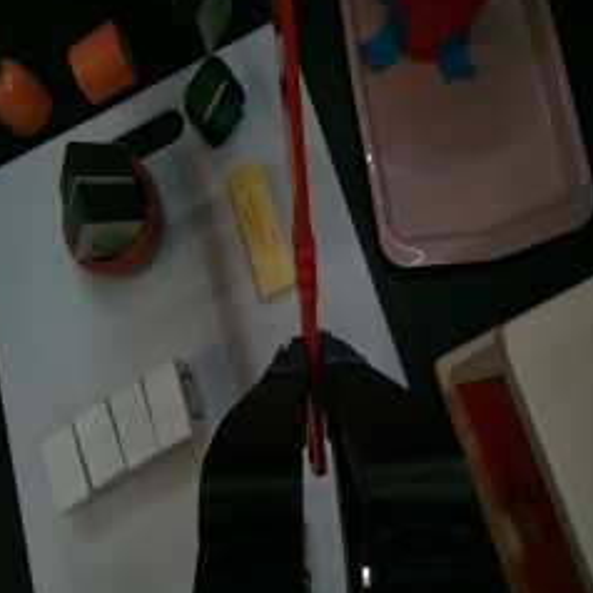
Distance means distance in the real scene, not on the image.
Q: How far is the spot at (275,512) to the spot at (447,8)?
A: They're about 0.266 m apart.
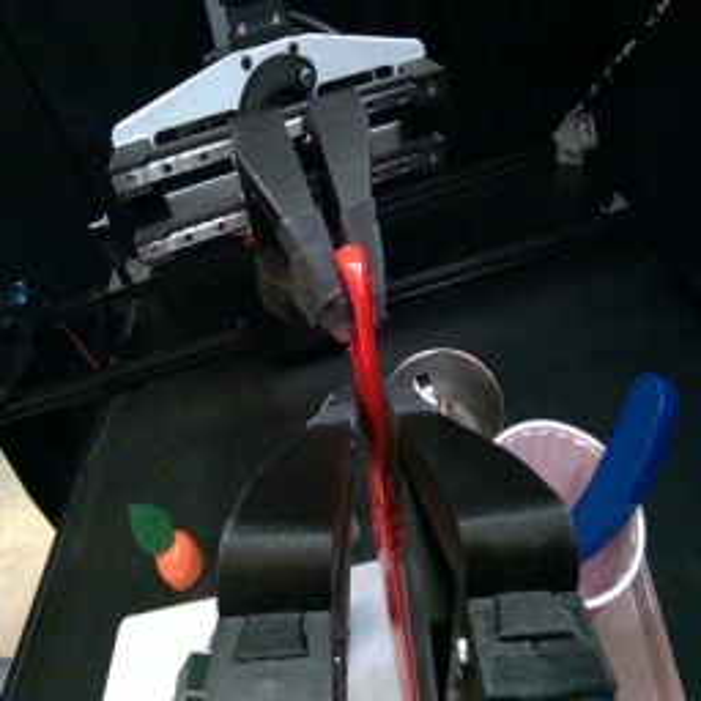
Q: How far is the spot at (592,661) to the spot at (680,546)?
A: They're about 0.362 m apart.
